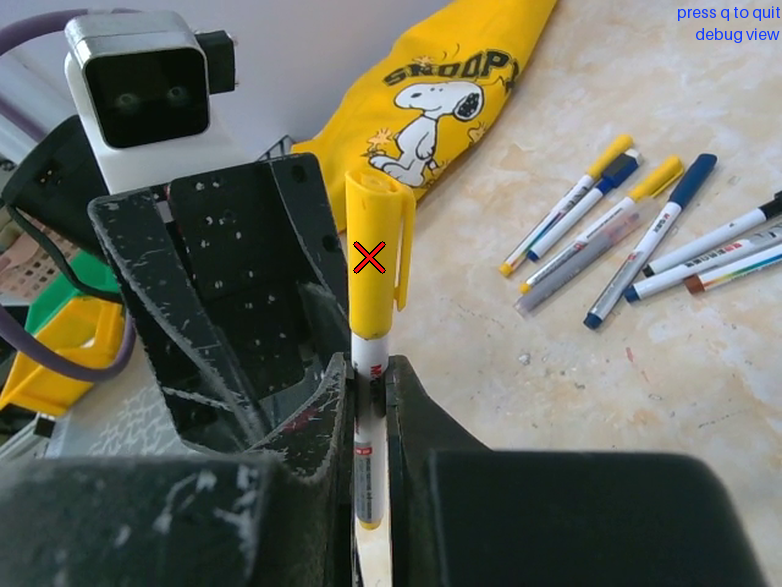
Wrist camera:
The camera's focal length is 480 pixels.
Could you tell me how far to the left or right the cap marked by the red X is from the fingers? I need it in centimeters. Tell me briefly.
Best guess: 0.1 centimeters to the left.
